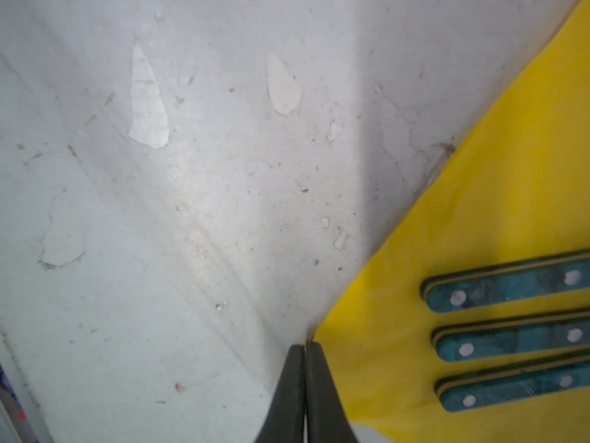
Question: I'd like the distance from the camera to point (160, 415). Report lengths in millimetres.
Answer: About 121 millimetres

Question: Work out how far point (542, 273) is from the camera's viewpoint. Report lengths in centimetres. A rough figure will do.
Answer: About 10 centimetres

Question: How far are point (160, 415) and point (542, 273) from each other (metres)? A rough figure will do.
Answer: About 0.18 metres

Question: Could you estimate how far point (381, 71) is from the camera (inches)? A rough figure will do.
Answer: About 3 inches

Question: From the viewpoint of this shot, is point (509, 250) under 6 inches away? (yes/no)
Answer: Yes

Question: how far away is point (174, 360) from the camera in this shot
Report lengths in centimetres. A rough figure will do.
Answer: About 11 centimetres

